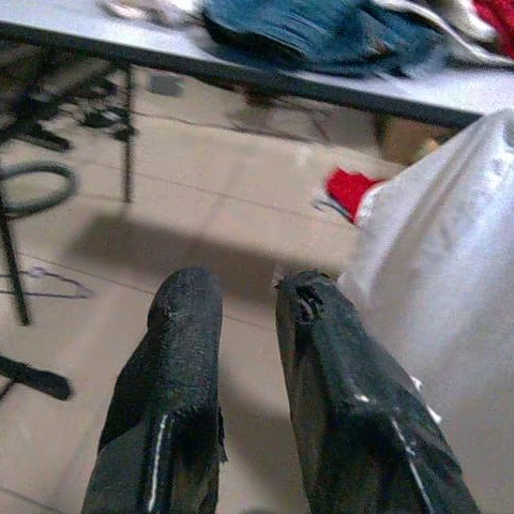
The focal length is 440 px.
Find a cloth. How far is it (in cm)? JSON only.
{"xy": [353, 38], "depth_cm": 46.9}
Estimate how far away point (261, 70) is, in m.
0.49
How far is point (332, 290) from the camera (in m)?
0.08
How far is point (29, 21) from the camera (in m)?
0.56
